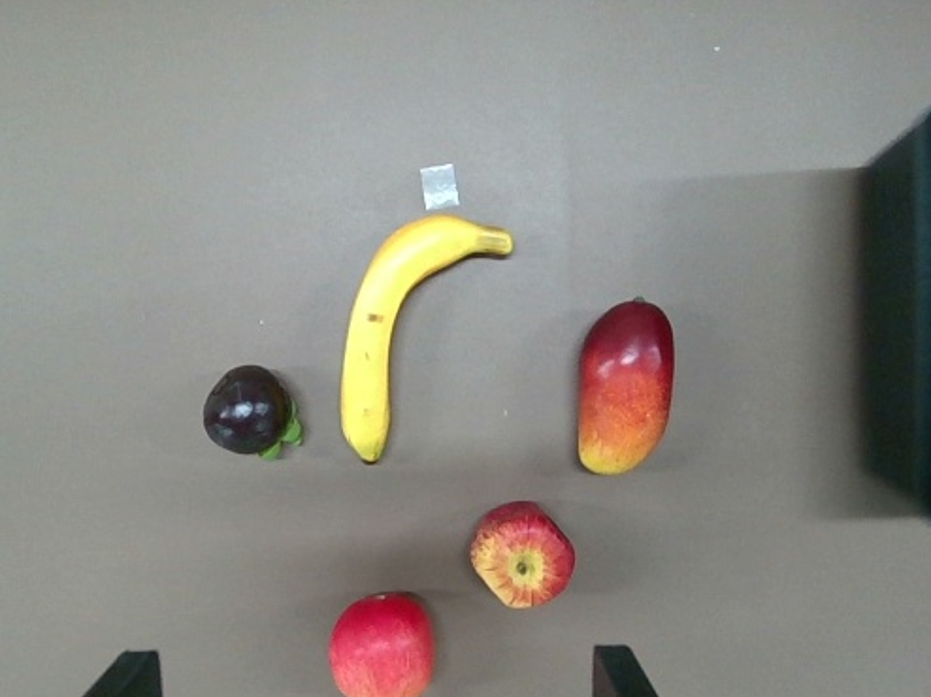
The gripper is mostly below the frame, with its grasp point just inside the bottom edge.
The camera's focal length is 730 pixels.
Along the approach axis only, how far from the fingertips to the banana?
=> 0.34 meters.
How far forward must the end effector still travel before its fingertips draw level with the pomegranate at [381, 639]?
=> 0.32 meters.
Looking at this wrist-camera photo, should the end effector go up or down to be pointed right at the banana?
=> Up.
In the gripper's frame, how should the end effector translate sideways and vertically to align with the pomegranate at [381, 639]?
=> 0.02 meters to the left, 0.14 meters down.
